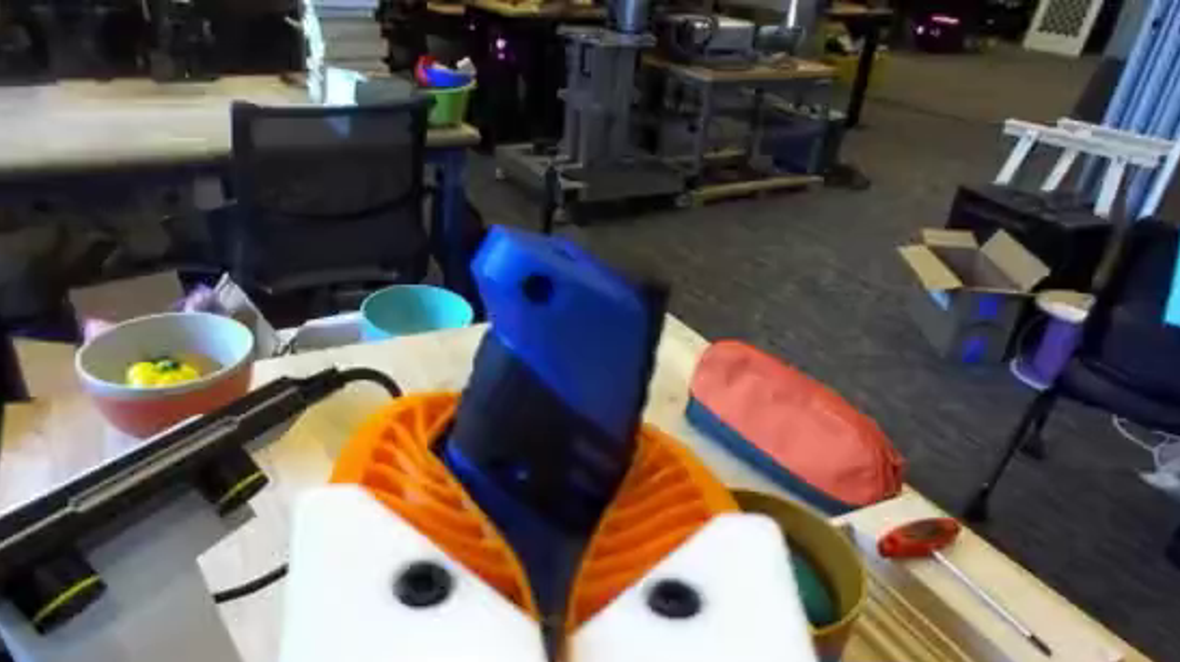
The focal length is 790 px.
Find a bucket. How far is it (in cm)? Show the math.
Position in the image: (404, 311)
Edge pixels: (361, 316), (464, 300)
Size in pixels = √((464 - 361)² + (316 - 300)²) = 104 px
Physical size ≈ 14.6 cm
Depth = focal length · physical size / size in pixels = 790 · 14.6 / 104 = 110.9 cm
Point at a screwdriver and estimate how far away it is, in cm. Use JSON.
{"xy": [915, 540], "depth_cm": 59.6}
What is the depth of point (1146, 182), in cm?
307.9
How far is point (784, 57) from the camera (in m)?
4.400
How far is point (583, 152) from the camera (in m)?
4.245
